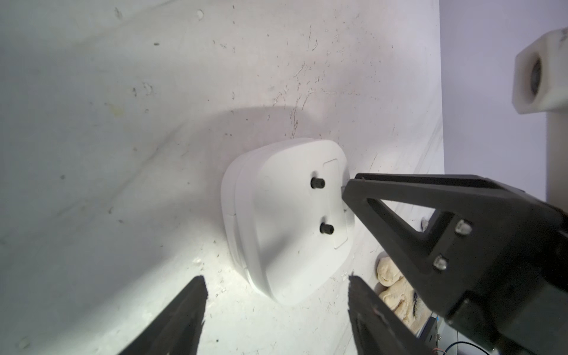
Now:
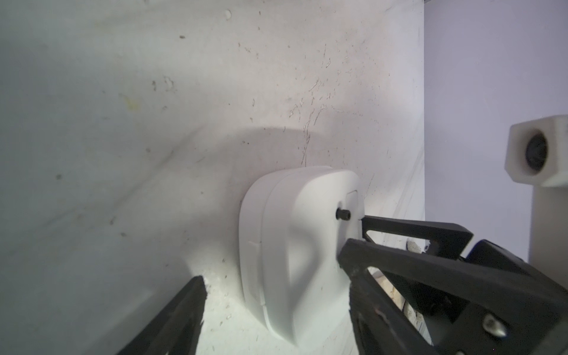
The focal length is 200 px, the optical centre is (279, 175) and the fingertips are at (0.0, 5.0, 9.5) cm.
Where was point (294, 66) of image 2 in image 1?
[276, 53]
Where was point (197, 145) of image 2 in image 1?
[180, 141]
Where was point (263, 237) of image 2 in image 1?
[236, 210]
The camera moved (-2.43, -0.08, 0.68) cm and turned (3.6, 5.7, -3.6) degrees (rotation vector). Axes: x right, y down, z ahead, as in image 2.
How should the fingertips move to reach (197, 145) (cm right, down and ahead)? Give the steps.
Same point in image 1: (180, 141)
Lens distortion: small
With the camera's turn undone = (180, 141) rotated by (-3.6, -5.7, 3.6) degrees = (157, 145)
Shift in x = 157 - 197 = -40 px
Pixels from centre = 157 - 279 = -122 px
Depth = (focal length · move right - pixels from centre · move ahead) / shift = (200 · (-2.43) - (-122) · 0.68) / (-40) = (-486 - (-82.96)) / (-40) = -403.04 / (-40) = 10.1 cm
Right of the camera = (x - centre x) · depth / focal length = (197 - 279) · 10.1 / 200 = -4.1 cm
Down from the camera = (y - centre y) · depth / focal length = (145 - 175) · 10.1 / 200 = -1.5 cm
Offset = (right, down, depth) - fingertips = (-4.1, -1.5, 10.1) - (0.0, 5.0, 9.5) = (-4.1, -6.5, 0.6) cm
Would the fingertips close on that exact spot? no
